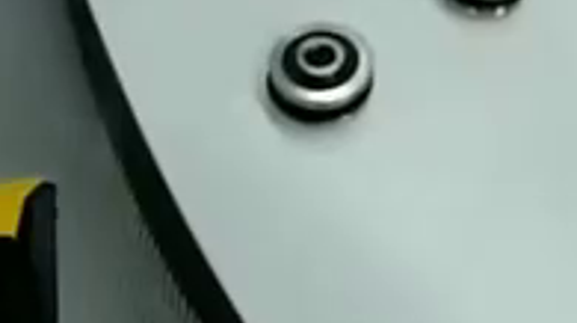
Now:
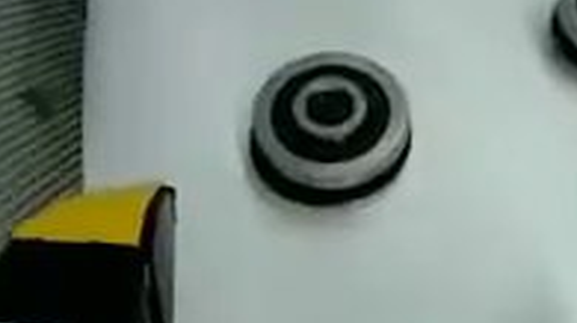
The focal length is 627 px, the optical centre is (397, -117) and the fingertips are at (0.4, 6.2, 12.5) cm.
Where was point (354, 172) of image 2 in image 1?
[344, 95]
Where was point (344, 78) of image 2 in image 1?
[326, 38]
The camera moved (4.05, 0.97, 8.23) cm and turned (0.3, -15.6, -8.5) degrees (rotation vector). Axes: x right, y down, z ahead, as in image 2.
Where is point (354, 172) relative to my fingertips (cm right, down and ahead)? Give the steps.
Match in image 1: (344, 95)
Lens distortion: significant, but it mostly cancels in the depth
With the camera's turn undone = (344, 95) rotated by (-0.3, 15.6, 8.5) degrees = (484, 103)
Disparity in x = 484 - 354 = 130 px
Pixels from centre = 484 - 397 = 87 px
Depth = (focal length · move right - pixels from centre · move ahead) / disparity = (627 · 4.05 - 87 · 8.23) / 130 = (2539.35 - 716.01) / 130 = 1823.34 / 130 = 14.0 cm
Right of the camera ≈ -1.0 cm
Down from the camera ≈ 7.0 cm
From the fingertips = (right, down, depth) - fingertips = (-1.0, 7.0, 14.0) - (0.4, 6.2, 12.5) = (-1.4, 0.8, 1.5) cm
If I closed now, would that point be between the fingertips? maybe
